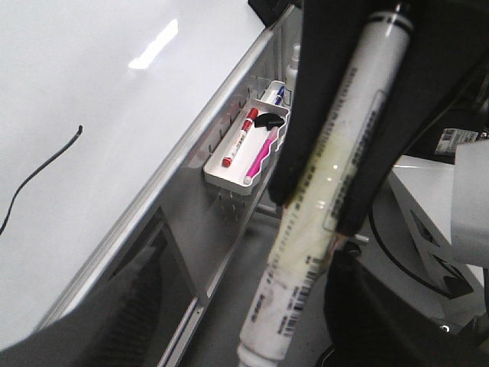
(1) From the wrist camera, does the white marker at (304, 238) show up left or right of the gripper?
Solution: right
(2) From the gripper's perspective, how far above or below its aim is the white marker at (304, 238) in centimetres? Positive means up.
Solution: 2.0
